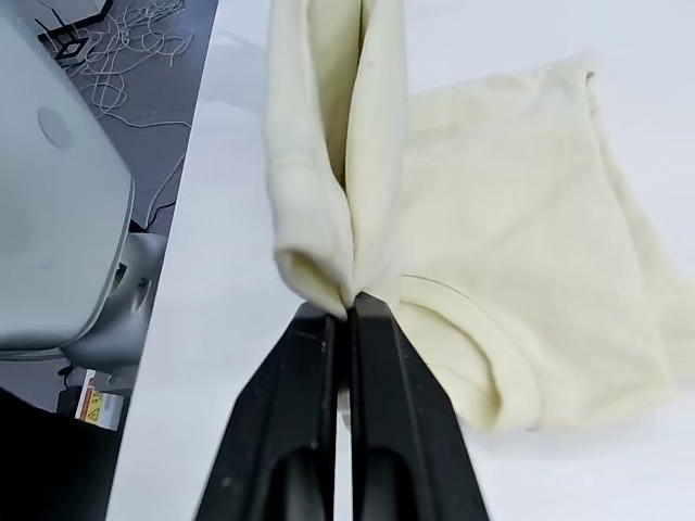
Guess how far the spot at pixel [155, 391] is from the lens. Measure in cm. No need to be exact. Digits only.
20
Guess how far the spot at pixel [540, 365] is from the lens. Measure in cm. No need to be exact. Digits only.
17
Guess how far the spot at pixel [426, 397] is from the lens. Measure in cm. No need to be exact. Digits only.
6
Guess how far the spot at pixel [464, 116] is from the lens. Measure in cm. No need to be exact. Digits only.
25
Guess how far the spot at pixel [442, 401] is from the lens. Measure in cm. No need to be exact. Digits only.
6
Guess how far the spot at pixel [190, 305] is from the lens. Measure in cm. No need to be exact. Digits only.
22
